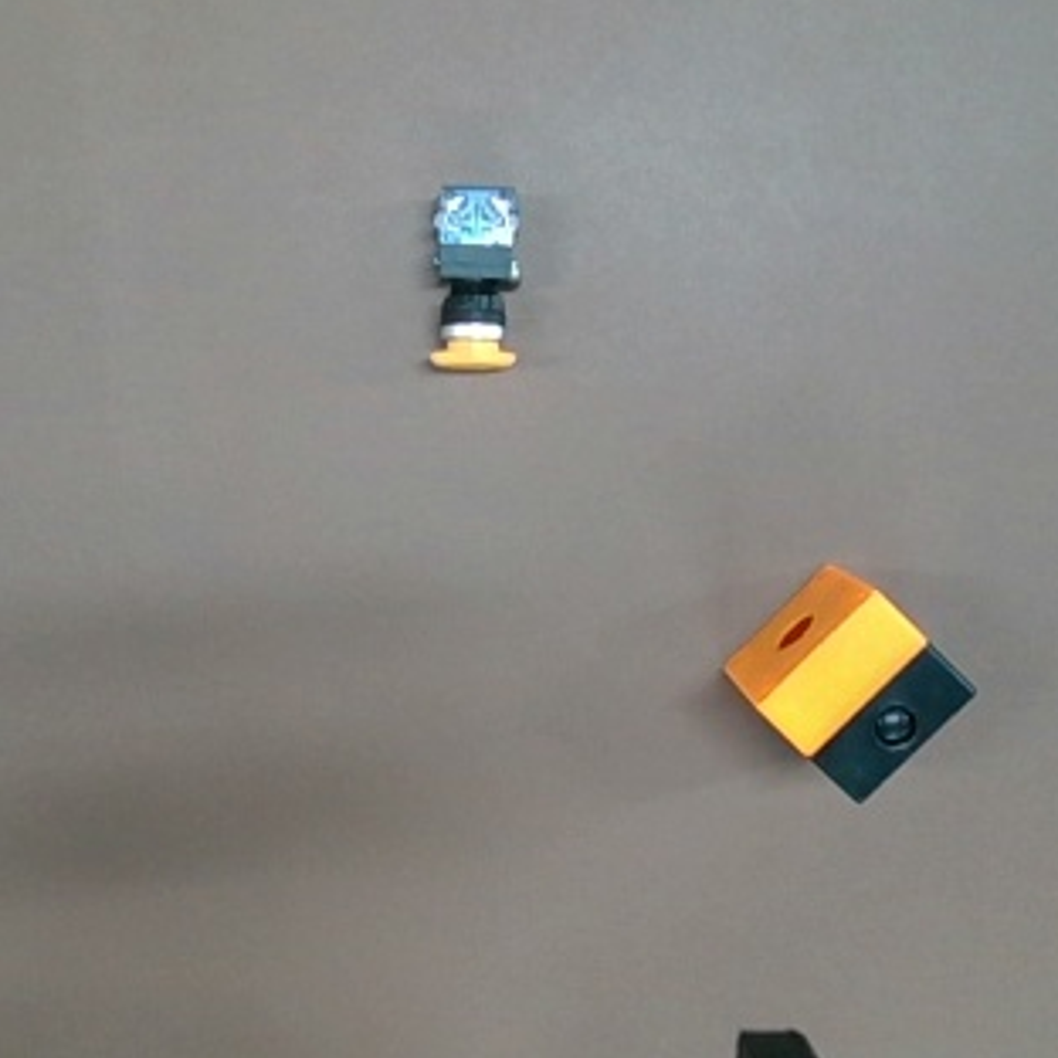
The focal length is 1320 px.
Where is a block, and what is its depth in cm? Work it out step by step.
Pixel: (849, 679)
Edge pixels: (779, 611), (918, 750)
Span in pixels = sqrt((918 - 779)^2 + (750 - 611)^2) = 197 px
True span: about 9.0 cm
Depth = focal length * true span / span in pixels = 1320 * 9.0 / 197 = 60.3 cm
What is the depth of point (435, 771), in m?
0.643
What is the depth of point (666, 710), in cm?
63.6
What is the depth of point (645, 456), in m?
0.615
